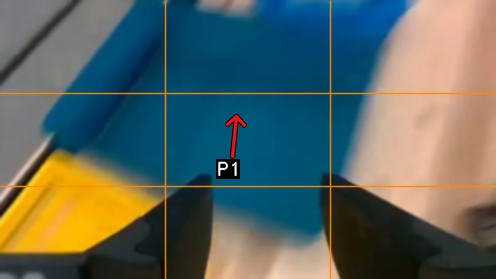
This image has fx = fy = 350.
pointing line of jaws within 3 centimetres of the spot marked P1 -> Nope.
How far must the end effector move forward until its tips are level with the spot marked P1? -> 23.2 centimetres.
